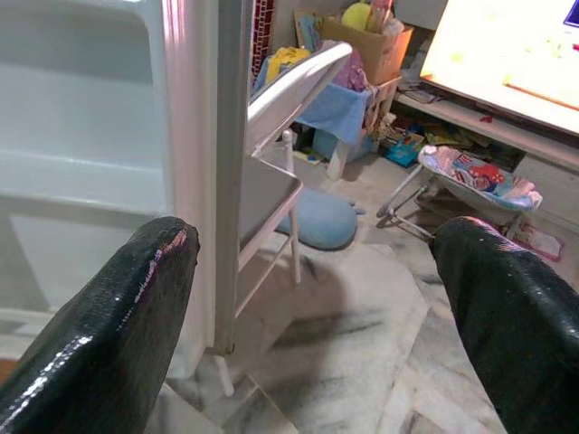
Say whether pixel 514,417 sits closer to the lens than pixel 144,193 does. yes
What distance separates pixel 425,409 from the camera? 92.4 centimeters
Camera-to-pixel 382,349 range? 103.3 centimeters
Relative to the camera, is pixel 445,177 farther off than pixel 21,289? yes
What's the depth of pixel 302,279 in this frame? 118.8 centimeters
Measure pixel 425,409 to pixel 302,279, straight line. 49.1 centimeters
